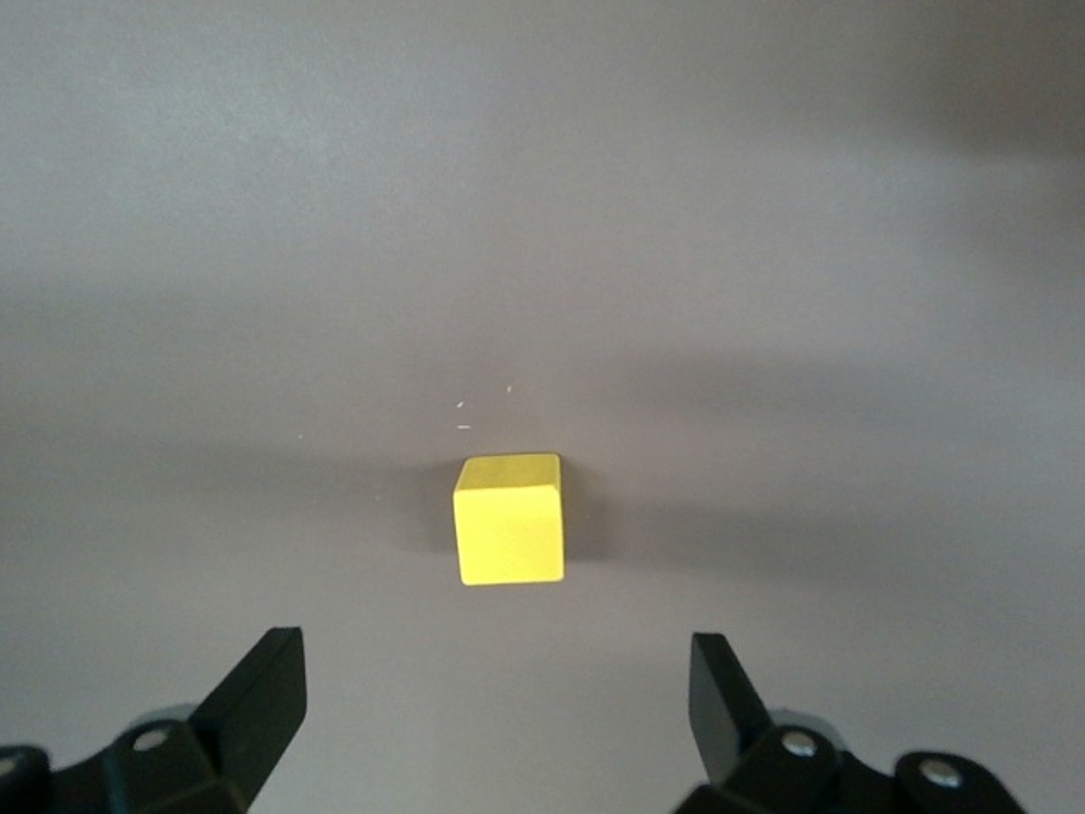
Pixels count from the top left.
### Not the length, the width: how wide is the yellow block near (506, 499)?
1: 50 millimeters
2: 28 millimeters
1

### Along the viewing direction, how far away is the yellow block near (506, 499)?
1: 496 millimeters
2: 304 millimeters
3: 114 millimeters
4: 186 millimeters
2

